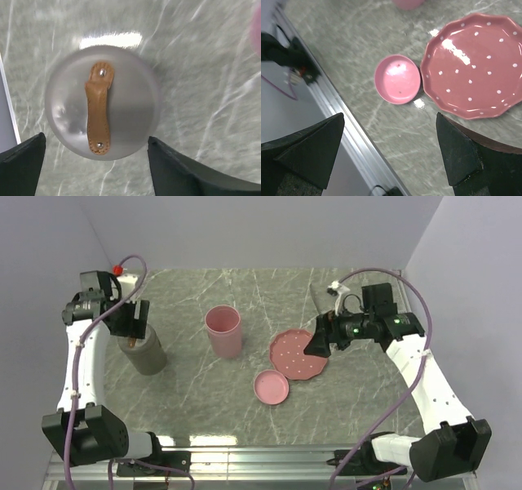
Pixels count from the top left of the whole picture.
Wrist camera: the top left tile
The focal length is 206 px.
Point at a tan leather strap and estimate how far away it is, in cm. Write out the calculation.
Position in the image: (98, 114)
Edge pixels: (95, 153), (100, 61)
Size in pixels = √((100 − 95)² + (153 − 61)²) = 92 px
Real size ≈ 8.1 cm
Depth = focal length × real size / size in pixels = 206 × 8.1 / 92 = 18.1 cm
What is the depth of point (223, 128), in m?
0.330
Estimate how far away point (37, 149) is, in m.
0.135
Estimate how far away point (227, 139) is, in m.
0.335
